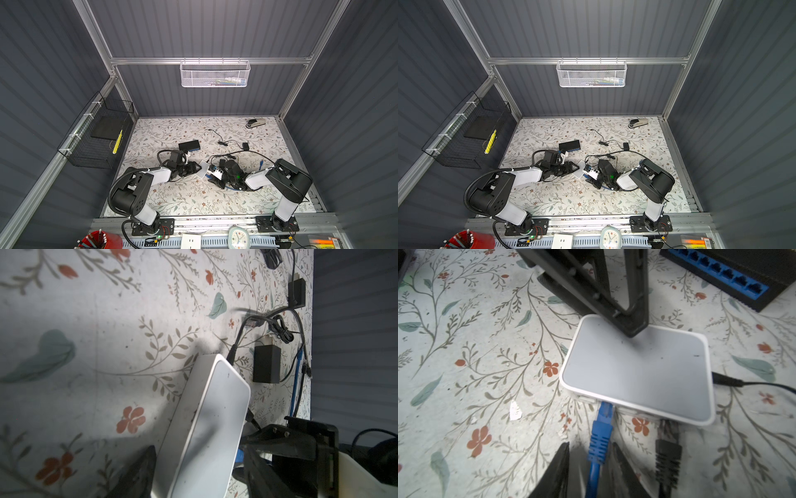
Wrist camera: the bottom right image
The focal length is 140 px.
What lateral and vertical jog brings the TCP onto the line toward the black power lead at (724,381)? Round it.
4 inches to the right; 1 inch up
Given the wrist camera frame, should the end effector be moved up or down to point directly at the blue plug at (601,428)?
Up
